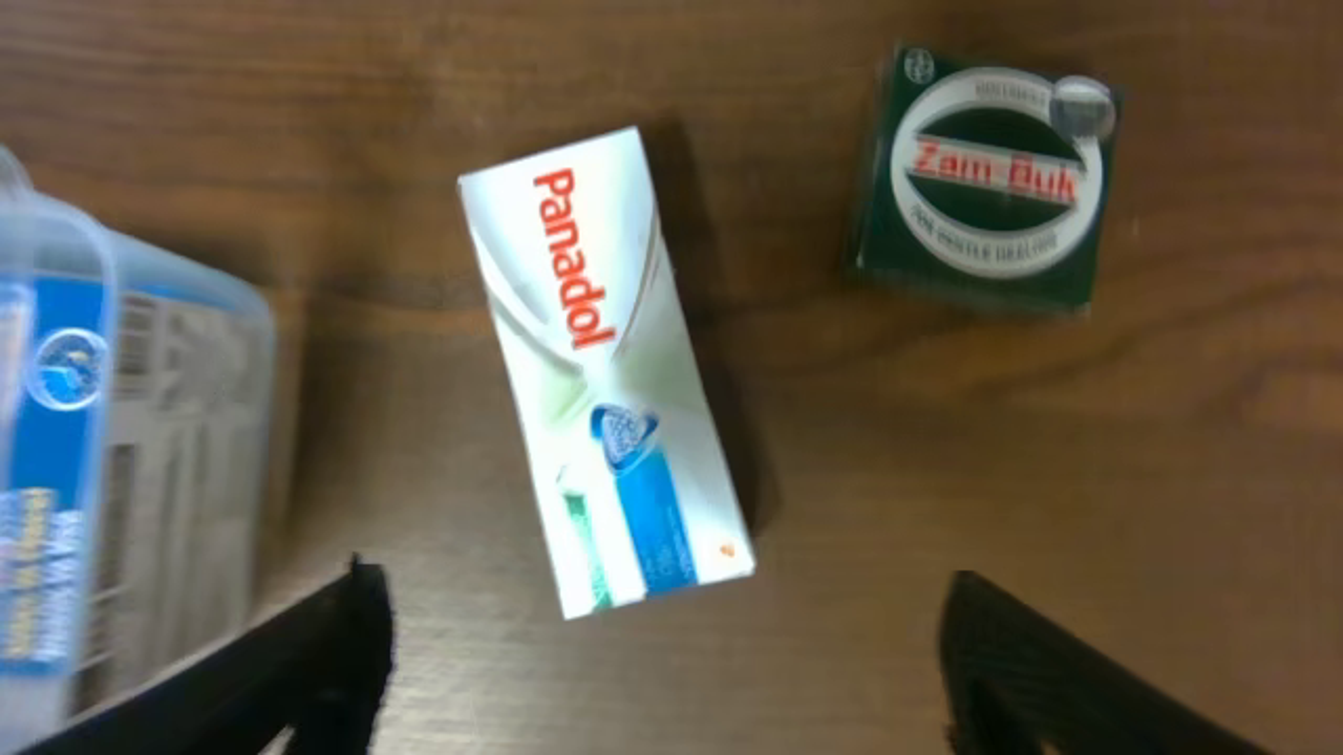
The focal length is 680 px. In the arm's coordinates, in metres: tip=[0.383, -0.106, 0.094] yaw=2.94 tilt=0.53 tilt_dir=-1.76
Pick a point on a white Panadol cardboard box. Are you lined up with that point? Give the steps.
White Panadol cardboard box: at (636, 500)
Where the gripper would land: (667, 543)
Offset right in the picture ≈ -0.007 m
Offset up in the picture ≈ 0.011 m
Picture right, in the arm's axes = (cos(yaw), sin(yaw)) = (cos(2.94), sin(2.94)) = (-0.980, 0.200)
Picture up, in the arm's axes = (-sin(yaw), cos(yaw)) = (-0.200, -0.980)
Move = offset right × picture right + offset up × picture up = -0.007 × (-0.980, 0.200) + 0.011 × (-0.200, -0.980) = (0.005, -0.012) m
Goal = tip + move = (0.383, -0.106) + (0.005, -0.012) = (0.388, -0.118) m
Distance to move = √(0.005² + (-0.012)²) = 0.013 m
Lined up (within 0.02 m)? 0.013 < 0.02, so yes
